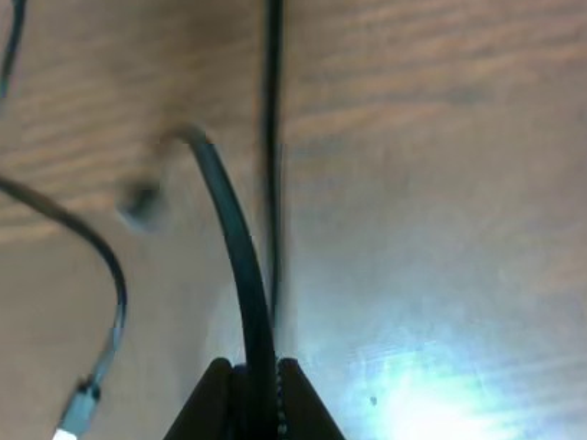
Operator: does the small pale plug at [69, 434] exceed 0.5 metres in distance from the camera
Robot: no
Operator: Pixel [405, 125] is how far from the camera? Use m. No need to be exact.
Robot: 0.25 metres
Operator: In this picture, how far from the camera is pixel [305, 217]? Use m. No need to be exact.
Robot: 0.25 metres
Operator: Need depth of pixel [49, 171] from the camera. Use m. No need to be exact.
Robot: 0.25 metres
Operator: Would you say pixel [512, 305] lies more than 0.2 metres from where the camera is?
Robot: yes
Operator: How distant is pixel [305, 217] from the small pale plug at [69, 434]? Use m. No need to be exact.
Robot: 0.19 metres
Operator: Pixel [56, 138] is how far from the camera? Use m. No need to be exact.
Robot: 0.25 metres
